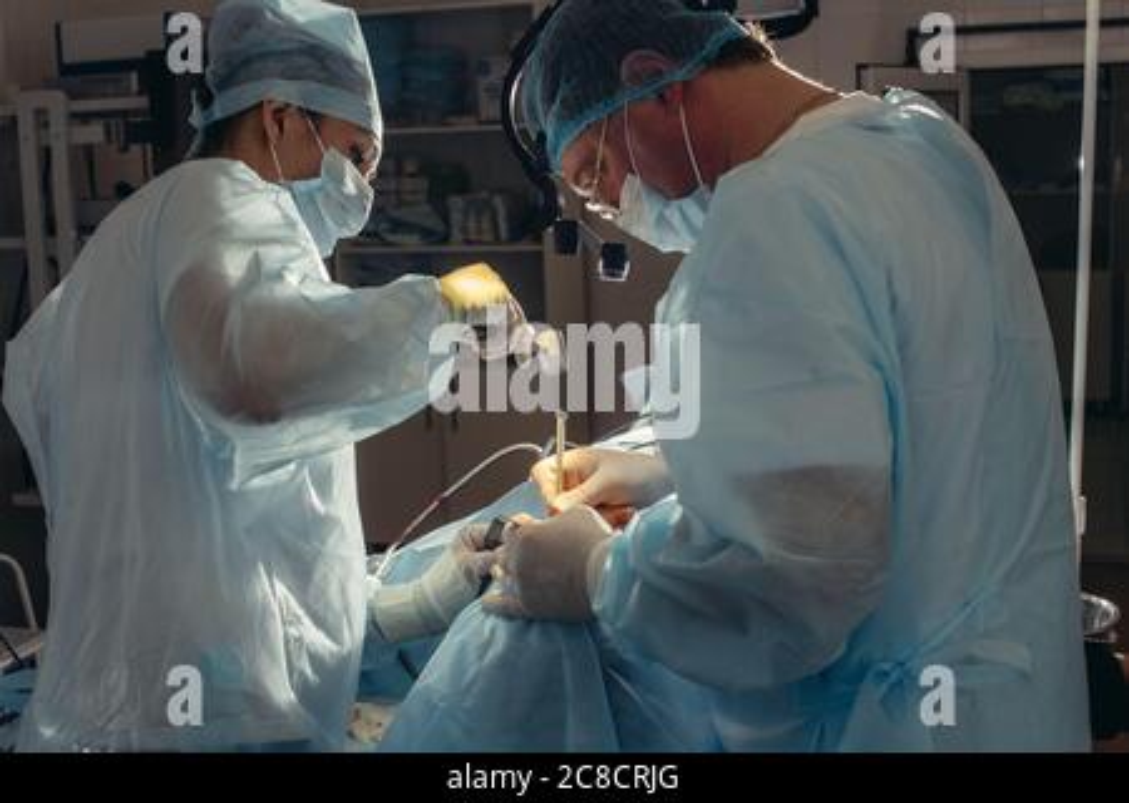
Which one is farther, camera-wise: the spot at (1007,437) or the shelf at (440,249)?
The shelf at (440,249).
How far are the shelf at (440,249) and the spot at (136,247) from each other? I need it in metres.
2.34 m.
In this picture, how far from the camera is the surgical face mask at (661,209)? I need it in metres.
1.91 m.
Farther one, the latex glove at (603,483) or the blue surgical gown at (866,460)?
The latex glove.
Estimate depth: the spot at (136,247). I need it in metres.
1.86 m.
